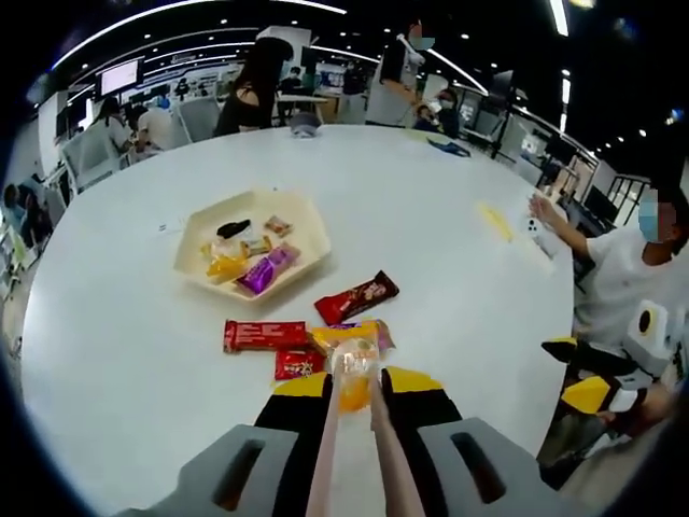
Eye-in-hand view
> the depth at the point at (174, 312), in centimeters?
20.1 centimeters
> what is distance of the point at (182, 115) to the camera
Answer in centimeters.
71.6 centimeters
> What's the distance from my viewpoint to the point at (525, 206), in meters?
0.702 meters
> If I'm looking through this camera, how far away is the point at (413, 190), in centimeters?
52.0 centimeters
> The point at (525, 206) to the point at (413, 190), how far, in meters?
0.586 meters
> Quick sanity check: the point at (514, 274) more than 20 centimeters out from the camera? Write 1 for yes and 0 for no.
1
